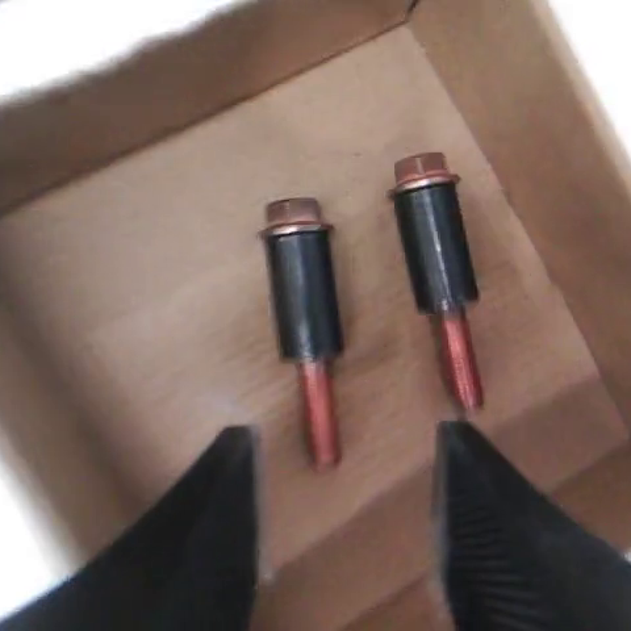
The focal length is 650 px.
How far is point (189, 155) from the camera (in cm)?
20.2
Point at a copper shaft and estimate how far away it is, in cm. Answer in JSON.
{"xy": [313, 373], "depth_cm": 19.1}
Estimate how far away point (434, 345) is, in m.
0.214
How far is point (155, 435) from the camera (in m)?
0.195
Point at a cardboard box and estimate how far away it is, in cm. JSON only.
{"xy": [95, 296], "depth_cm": 19.6}
